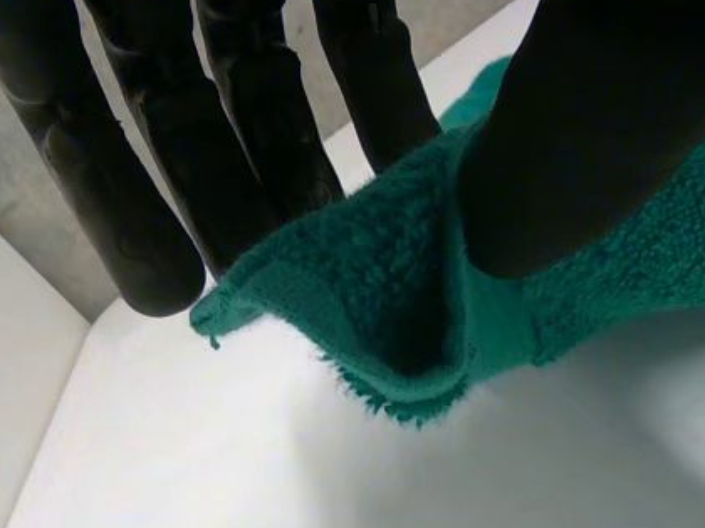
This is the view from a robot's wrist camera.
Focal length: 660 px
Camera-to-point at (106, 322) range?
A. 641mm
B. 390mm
A. 641mm
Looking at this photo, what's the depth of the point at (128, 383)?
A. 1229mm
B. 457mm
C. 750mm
B. 457mm
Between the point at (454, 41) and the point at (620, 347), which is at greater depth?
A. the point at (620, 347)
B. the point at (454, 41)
B. the point at (454, 41)
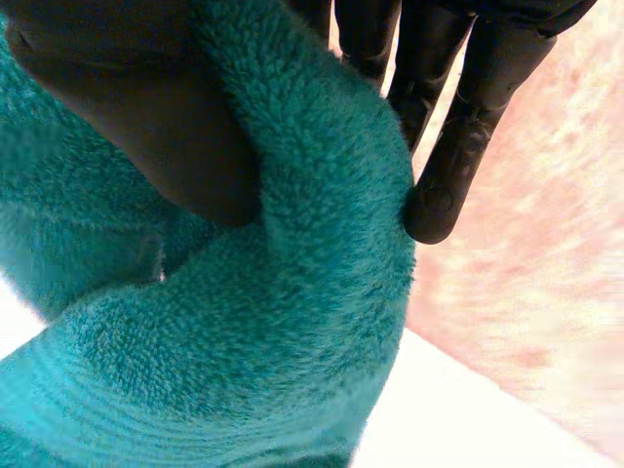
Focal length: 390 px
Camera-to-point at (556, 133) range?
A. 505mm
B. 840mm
A. 505mm
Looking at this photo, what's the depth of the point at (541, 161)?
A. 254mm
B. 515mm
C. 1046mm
B. 515mm
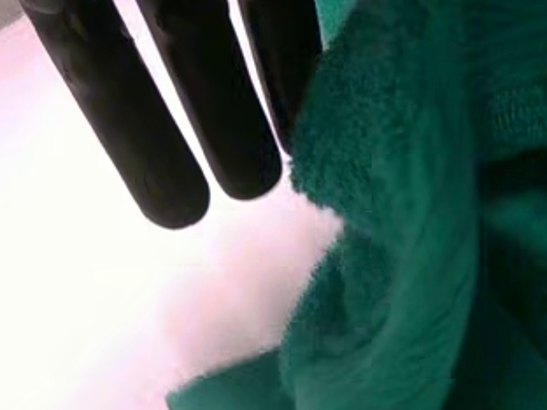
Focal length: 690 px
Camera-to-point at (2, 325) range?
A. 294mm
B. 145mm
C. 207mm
A. 294mm
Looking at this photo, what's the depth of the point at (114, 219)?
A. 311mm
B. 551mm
A. 311mm
